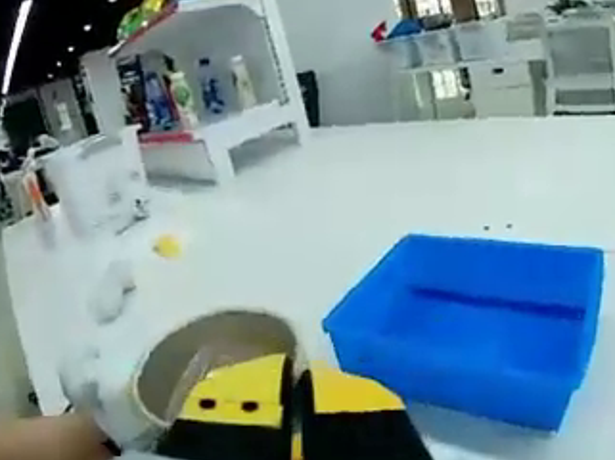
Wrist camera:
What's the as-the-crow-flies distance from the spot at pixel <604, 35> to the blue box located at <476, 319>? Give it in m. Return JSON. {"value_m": 2.086}
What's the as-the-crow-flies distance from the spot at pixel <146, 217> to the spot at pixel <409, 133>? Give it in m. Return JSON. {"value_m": 0.777}
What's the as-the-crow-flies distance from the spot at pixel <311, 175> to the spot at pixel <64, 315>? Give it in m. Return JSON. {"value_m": 0.657}
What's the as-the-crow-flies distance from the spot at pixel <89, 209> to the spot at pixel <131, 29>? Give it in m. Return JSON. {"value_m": 0.765}
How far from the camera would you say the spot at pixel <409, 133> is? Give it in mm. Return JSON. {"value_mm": 1125}
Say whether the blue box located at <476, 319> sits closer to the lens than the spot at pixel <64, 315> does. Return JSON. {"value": true}
